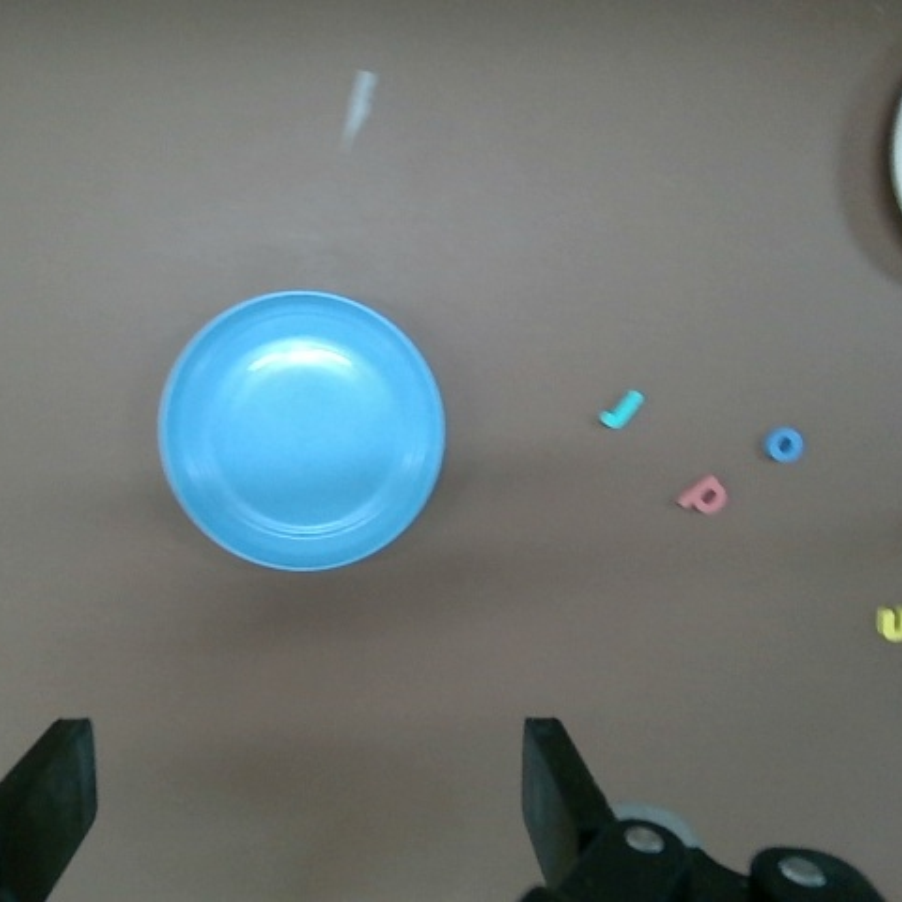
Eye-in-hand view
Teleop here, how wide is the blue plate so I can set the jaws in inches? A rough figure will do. 8
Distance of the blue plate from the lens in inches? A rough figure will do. 21
